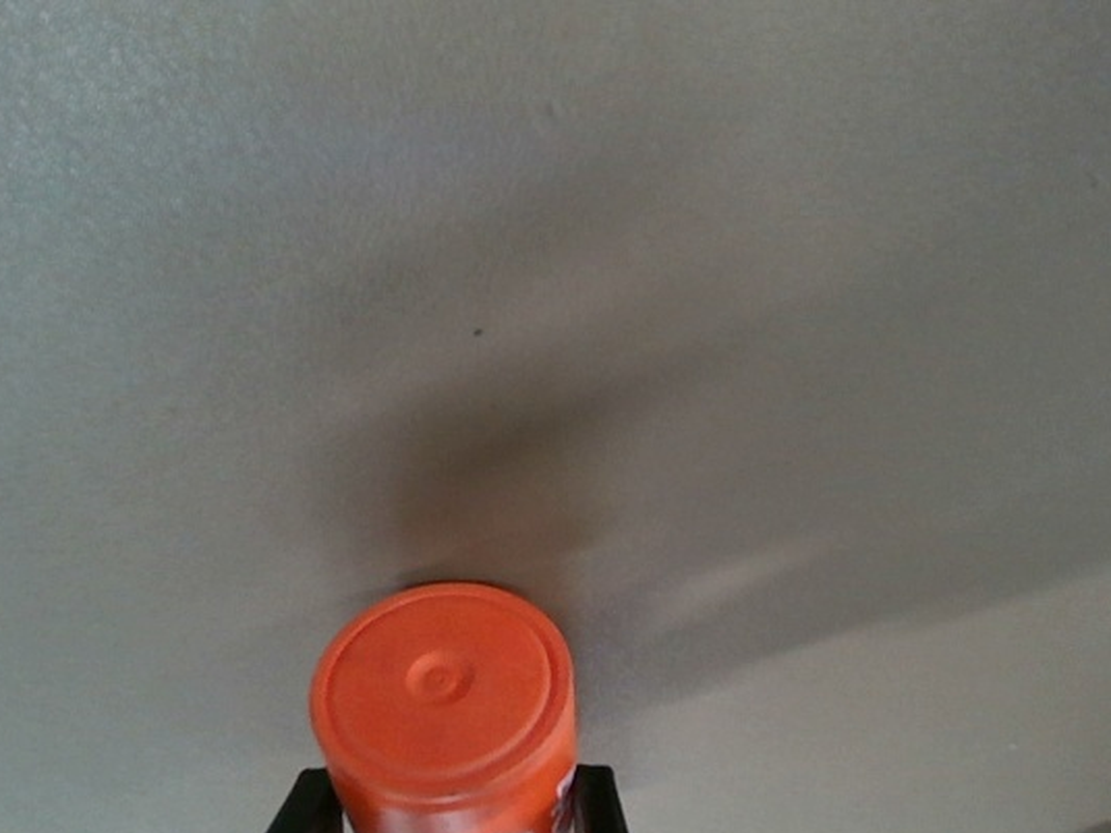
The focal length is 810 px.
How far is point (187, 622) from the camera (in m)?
0.16
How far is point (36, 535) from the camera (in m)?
0.15
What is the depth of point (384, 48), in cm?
9.6
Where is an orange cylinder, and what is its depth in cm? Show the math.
Position in the image: (454, 773)
Opposite edges: (335, 789), (573, 780)
Apparent size = sqrt((573 - 335)**2 + (789 - 780)**2) = 238 px
True size ~ 4.0 cm
Distance = focal length * true size / apparent size = 810 * 4.0 / 238 = 13.6 cm
